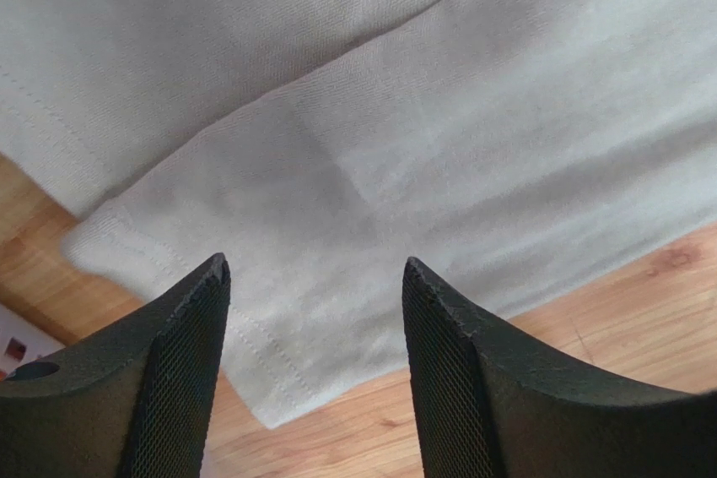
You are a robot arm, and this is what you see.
the cloth located at column 487, row 83 L/R ... right
the cloth located at column 487, row 83 depth from viewpoint ... 5.7 in
